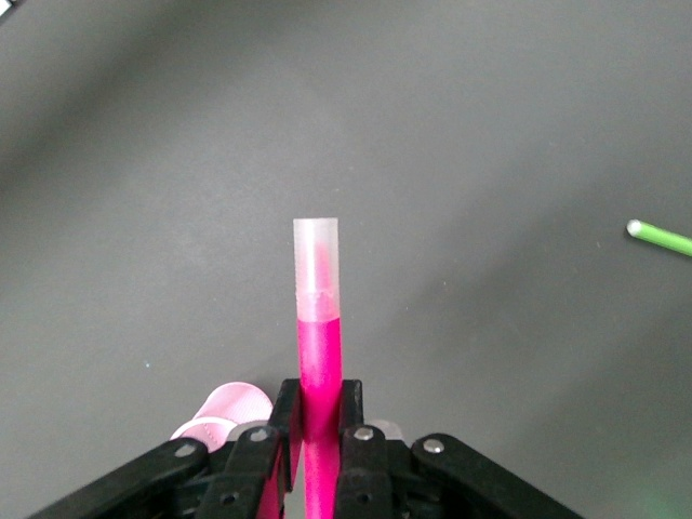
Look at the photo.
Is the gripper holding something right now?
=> Yes, a bright pink stick.
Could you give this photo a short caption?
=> Robot gripper holding a bright pink marker-like stick
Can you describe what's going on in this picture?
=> A black gripper is holding a bright pink, marker-like stick with a translucent end upright above a plain grey surface. A light pink, cup-like object sits behind the gripper on the left, and part of a green stick with a white end shows at the right edge.
please estimate depth for the pink cup at (222,406)
=> 424 millimeters
